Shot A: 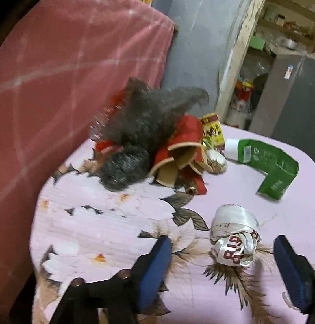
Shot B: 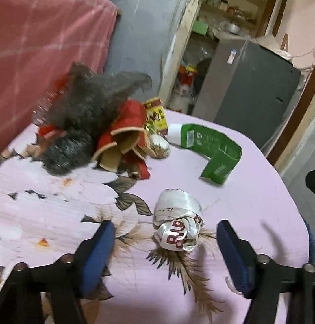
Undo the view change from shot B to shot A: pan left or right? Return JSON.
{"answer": "right"}
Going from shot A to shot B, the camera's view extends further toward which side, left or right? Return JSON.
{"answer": "right"}
